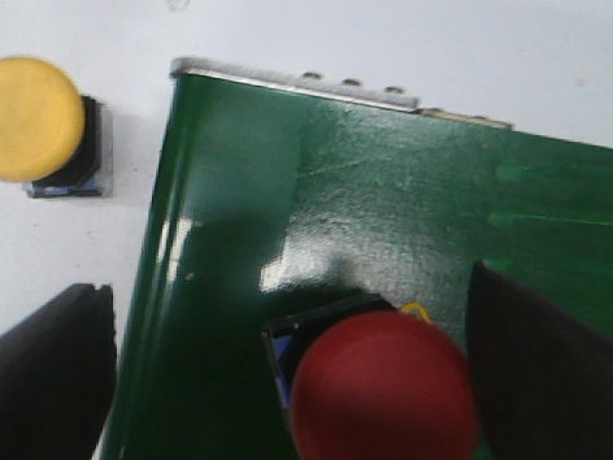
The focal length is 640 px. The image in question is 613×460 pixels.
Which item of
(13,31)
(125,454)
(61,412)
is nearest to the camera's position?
(61,412)

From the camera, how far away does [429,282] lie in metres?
0.207

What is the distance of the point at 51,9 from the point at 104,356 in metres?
0.195

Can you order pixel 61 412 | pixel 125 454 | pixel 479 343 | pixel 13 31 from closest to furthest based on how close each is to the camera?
pixel 61 412 < pixel 479 343 < pixel 125 454 < pixel 13 31

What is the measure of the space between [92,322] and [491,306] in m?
0.073

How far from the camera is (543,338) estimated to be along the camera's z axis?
4.00 inches

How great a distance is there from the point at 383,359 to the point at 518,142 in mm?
108

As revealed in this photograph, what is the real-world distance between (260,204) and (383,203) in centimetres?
4.0

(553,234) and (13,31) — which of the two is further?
(13,31)

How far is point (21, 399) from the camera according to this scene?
0.088 meters

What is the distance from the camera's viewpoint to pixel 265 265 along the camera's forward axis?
0.201 meters

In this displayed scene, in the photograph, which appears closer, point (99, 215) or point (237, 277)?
point (237, 277)

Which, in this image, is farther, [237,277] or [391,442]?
[237,277]

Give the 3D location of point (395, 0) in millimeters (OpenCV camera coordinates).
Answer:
(40, -102, 277)

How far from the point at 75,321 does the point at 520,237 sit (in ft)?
0.488

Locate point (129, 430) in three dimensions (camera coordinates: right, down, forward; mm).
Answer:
(-53, 60, 196)

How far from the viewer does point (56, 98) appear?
0.621 feet

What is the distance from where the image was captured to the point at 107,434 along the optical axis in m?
0.200

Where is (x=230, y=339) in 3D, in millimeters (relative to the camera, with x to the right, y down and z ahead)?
(-23, 34, 200)

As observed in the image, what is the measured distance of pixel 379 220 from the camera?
205mm

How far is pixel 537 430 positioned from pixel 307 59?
20.3 centimetres

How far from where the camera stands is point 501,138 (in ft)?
0.685

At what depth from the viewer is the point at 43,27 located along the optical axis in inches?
10.25
